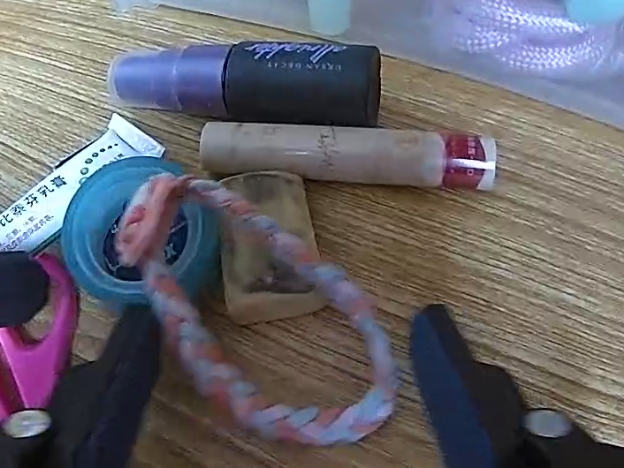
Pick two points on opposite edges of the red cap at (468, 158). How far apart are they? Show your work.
Actual size ≈ 1.5 cm
Endpoints: (468, 134), (468, 189)
Size in pixels = 189 - 134 = 55 px
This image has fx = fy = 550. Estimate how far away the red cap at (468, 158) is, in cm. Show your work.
Depth = focal length · actual size / size in pixels = 550 · 1.5 / 55 = 15.0 cm
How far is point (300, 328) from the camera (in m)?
0.130
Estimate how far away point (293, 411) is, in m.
0.114
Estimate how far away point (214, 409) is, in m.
0.119
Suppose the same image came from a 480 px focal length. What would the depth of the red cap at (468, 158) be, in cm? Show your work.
Depth = focal length · actual size / size in pixels = 480 · 1.5 / 55 = 13.1 cm
